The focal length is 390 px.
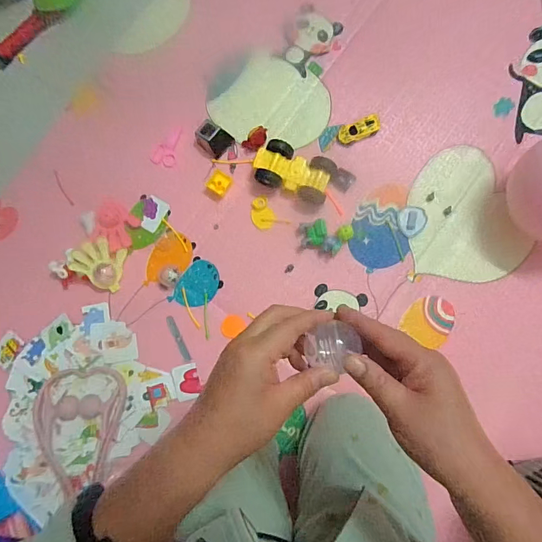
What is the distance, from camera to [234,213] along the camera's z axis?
0.795 meters

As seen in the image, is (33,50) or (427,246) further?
(33,50)

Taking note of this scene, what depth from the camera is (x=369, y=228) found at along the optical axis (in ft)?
2.527

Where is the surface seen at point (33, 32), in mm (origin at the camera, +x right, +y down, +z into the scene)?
(-545, -547, 890)

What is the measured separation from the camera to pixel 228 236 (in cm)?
79.4

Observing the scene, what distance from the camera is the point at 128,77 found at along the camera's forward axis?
2.868 ft

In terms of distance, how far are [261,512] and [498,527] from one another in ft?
1.199

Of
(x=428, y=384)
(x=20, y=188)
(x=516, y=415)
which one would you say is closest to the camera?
(x=428, y=384)

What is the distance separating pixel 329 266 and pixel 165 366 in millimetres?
380

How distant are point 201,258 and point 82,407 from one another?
0.358 m

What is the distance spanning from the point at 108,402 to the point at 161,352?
0.431 ft

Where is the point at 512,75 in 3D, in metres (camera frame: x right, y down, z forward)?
(0.484, -0.393, 0.779)

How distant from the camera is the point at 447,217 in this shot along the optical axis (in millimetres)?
761

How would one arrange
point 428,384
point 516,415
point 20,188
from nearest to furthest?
1. point 428,384
2. point 516,415
3. point 20,188

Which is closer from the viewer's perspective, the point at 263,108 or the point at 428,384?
the point at 428,384

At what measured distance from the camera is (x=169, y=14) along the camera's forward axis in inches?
34.06

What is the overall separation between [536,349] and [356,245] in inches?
15.21

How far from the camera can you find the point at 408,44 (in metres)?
0.808

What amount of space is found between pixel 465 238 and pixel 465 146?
0.183m

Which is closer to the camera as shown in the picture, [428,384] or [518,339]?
[428,384]

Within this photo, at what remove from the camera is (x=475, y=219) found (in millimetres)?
759

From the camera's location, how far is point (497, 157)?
763 mm

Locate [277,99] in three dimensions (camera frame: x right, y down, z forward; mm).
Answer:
(14, -359, 812)
